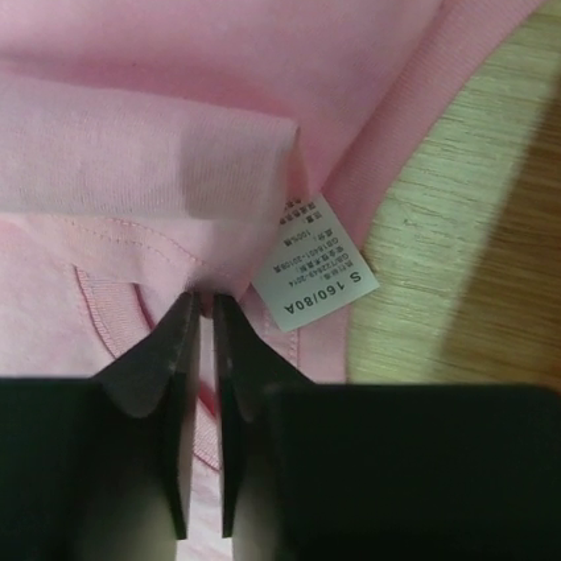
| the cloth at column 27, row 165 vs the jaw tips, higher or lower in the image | higher |
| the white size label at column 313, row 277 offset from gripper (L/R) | right: 0.029 meters |
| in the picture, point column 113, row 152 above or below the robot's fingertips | above |
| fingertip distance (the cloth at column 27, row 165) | 0.066 meters |
